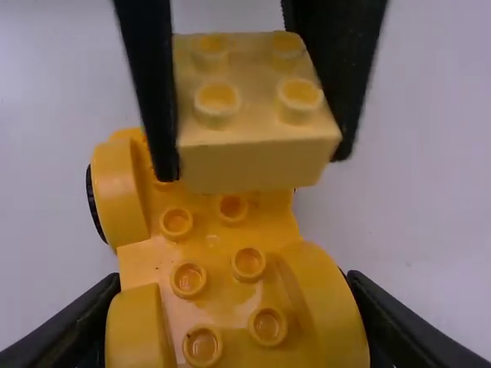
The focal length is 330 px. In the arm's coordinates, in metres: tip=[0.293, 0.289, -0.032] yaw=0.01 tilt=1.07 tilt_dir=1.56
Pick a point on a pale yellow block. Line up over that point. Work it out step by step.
Pale yellow block: pixel (250, 128)
Going straight down, the gripper lands at: (236, 292)
Error right in the picture ≈ 0.001 m
Error up in the picture ≈ 0.017 m
Picture right, in the arm's axes = (cos(yaw), sin(yaw)) = (cos(0.01), sin(0.01)) = (1.000, 0.010)
Picture up, in the arm's axes = (-sin(yaw), cos(yaw)) = (-0.010, 1.000)
Move = error right × picture right + error up × picture up = 0.001 × (1.000, 0.010) + 0.017 × (-0.010, 1.000) = (0.001, 0.017) m
Goal = tip + move = (0.293, 0.289) + (0.001, 0.017) = (0.294, 0.306) m
Distance to move = √(0.001² + 0.017²) = 0.017 m
Lined up before the move (within 0.02 m)? 0.017 < 0.02, so yes
